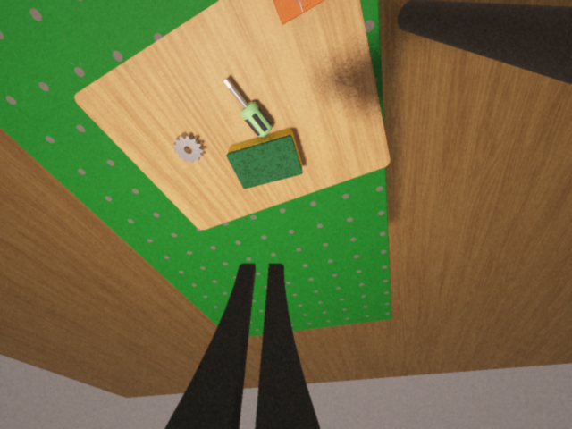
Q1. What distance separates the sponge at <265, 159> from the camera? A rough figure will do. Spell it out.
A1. thirteen inches

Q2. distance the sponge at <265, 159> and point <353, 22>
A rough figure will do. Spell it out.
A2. seven inches

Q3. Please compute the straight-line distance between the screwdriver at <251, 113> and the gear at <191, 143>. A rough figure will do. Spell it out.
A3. four inches

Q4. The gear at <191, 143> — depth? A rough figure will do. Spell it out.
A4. thirteen inches

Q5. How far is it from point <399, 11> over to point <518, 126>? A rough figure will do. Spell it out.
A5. thirty-two inches

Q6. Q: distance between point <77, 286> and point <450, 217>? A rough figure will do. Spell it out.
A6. one hundred sixteen inches

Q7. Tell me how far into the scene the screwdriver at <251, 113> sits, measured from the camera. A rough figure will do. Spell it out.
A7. twelve inches

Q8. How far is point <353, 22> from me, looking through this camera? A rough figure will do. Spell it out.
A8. ten inches

